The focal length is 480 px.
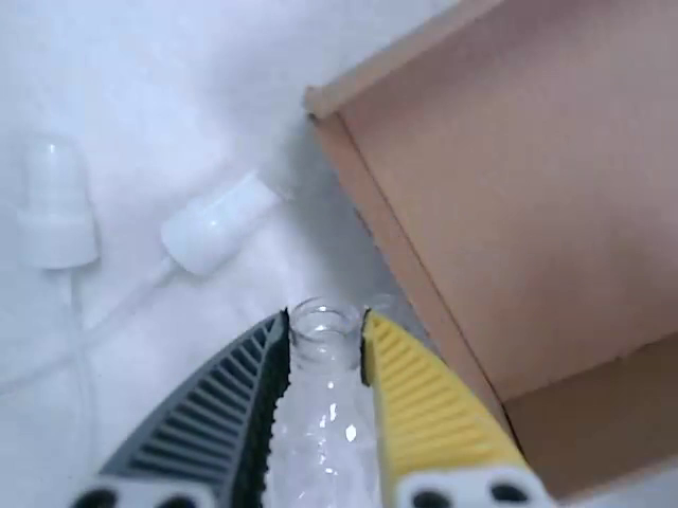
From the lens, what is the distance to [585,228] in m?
0.168

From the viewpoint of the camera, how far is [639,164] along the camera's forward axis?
0.158 meters

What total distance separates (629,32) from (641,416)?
12.5 centimetres

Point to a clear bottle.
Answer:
(317,433)

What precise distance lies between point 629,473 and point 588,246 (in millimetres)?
75

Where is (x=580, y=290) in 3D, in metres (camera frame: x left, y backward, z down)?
(-0.089, -0.177, 0.012)

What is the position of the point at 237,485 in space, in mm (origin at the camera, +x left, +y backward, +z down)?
(17, -82, 39)

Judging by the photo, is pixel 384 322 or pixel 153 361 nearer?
pixel 384 322

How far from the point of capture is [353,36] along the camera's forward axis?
15.1 cm

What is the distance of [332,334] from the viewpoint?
0.452 ft

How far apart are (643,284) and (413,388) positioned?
11.8 cm

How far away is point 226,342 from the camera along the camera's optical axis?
7.55 inches

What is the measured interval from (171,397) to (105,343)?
0.111m

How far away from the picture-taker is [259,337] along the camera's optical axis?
12.7 cm

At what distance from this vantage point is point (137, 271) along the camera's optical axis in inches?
7.16

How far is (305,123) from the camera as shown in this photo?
0.527 feet
